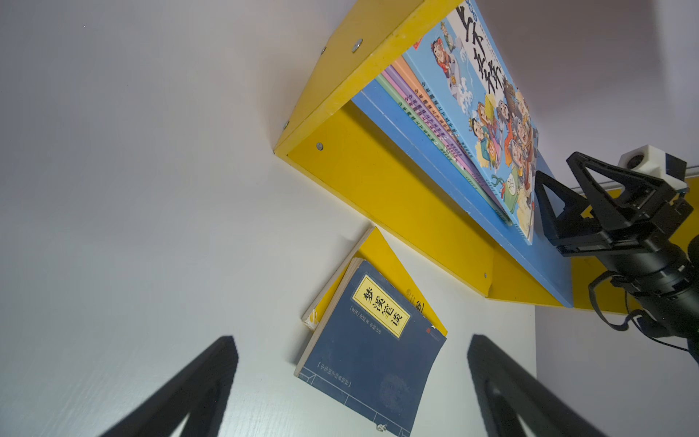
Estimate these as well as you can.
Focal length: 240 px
What depth does the camera see the spot at (226, 37) at? Measure in m.
=> Roughly 0.260 meters
Which is the more distant of the spot at (194, 69) and the spot at (98, 342)?
=> The spot at (194, 69)
Is the spot at (218, 329) in excess of 0.5 meters from the lens? Return a boolean.
=> False
need distance the spot at (614, 36) to the spot at (138, 384)
Measure in m.
=> Roughly 0.758 meters
Is the spot at (537, 269) nearer to the camera than the spot at (614, 36), or the other way round?
=> The spot at (537, 269)
